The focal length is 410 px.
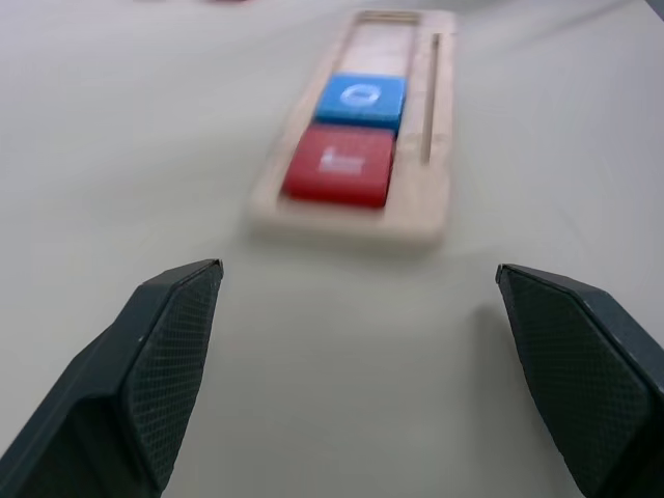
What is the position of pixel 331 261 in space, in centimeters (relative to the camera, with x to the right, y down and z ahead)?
(0.0, 0.3, 11.6)

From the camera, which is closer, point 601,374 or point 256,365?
point 601,374

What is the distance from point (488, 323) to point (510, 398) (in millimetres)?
20

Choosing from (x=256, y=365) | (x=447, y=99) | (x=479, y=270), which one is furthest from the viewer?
(x=447, y=99)

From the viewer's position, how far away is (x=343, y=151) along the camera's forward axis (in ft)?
0.416

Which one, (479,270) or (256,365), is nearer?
(256,365)

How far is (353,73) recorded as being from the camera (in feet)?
0.576

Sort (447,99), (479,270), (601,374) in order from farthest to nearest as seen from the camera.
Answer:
(447,99)
(479,270)
(601,374)

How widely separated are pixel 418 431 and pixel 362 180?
67mm

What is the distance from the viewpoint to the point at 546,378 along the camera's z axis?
8.3 cm

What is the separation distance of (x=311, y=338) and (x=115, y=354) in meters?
0.046

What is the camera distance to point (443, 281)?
0.355 ft

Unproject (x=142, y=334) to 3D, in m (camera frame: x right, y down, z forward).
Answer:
(-0.030, 0.013, 0.064)

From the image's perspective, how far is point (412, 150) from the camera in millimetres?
132

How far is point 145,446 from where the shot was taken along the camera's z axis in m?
0.062

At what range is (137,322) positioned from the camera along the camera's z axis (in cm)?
6.6

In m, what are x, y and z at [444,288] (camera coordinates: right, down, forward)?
(0.029, 0.010, 0.107)

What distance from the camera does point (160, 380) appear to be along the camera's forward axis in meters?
0.066

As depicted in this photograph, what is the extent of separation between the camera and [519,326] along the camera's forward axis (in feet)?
0.314

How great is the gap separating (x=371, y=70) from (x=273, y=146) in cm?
6.0

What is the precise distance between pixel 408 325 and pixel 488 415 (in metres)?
0.027

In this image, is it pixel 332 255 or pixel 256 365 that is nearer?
pixel 256 365
